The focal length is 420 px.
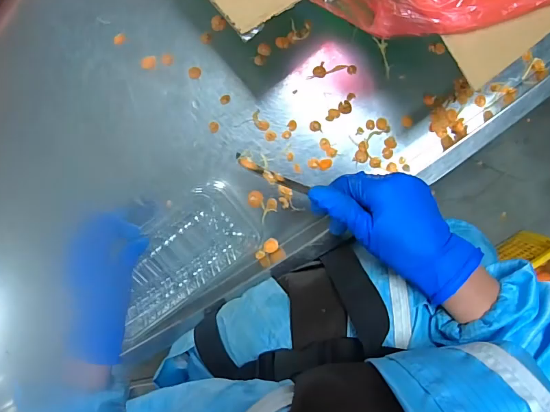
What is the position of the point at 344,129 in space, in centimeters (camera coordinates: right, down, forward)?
(7.8, -8.6, 46.3)

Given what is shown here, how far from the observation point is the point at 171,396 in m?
0.259

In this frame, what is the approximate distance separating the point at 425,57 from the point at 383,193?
0.679 feet

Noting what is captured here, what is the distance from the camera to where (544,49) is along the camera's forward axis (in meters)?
0.437

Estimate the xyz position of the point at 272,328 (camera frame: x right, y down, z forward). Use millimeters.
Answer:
(-2, 109, 366)

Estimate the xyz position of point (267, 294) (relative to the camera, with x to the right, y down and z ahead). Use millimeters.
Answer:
(-7, 86, 407)

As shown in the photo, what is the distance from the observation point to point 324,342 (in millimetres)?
341

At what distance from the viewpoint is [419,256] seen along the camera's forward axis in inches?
12.94

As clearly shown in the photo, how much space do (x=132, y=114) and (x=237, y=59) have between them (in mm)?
137

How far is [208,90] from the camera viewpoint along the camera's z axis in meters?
0.461

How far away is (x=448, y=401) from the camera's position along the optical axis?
0.199 metres

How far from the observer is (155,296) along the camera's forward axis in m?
0.492

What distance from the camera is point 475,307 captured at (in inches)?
12.54

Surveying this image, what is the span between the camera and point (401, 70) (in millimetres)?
448

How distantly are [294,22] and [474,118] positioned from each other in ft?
0.778
